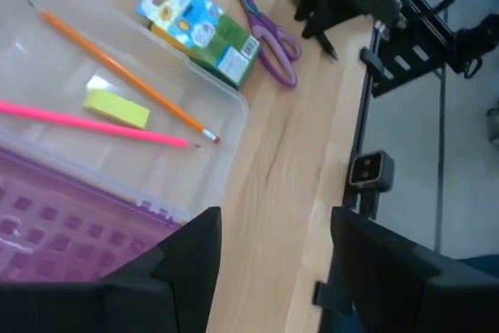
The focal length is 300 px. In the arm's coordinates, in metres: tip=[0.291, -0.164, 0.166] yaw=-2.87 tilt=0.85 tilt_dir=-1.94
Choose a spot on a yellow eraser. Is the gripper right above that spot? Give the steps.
Yellow eraser: pixel (107, 104)
Spot straight below the gripper: (149, 243)
Offset right in the image ≈ -0.047 m
Offset up in the image ≈ 0.108 m
Image right, in the arm's axes = (cos(yaw), sin(yaw)) = (cos(-2.87), sin(-2.87)) = (-0.963, -0.268)
Image up, in the arm's axes = (-sin(yaw), cos(yaw)) = (0.268, -0.963)
Move = offset right * image right + offset up * image up = -0.047 * (-0.963, -0.268) + 0.108 * (0.268, -0.963) = (0.074, -0.091) m
New position = tip + move = (0.291, -0.164) + (0.074, -0.091) = (0.365, -0.255) m
Distance to move = sqrt(0.074^2 + (-0.091)^2) = 0.117 m
Lined up (within 0.02 m)? 0.117 >= 0.02, so no
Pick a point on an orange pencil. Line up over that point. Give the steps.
Orange pencil: pixel (73, 35)
Spot straight below the gripper: (149, 243)
Offset right in the image ≈ -0.080 m
Offset up in the image ≈ 0.165 m
Image right, in the arm's axes = (cos(yaw), sin(yaw)) = (cos(-2.87), sin(-2.87)) = (-0.963, -0.268)
Image up, in the arm's axes = (-sin(yaw), cos(yaw)) = (0.268, -0.963)
Move = offset right * image right + offset up * image up = -0.080 * (-0.963, -0.268) + 0.165 * (0.268, -0.963) = (0.121, -0.137) m
New position = tip + move = (0.291, -0.164) + (0.121, -0.137) = (0.412, -0.301) m
Distance to move = sqrt(0.121^2 + (-0.137)^2) = 0.183 m
Lined up before moving (within 0.02 m)? 0.183 >= 0.02, so no
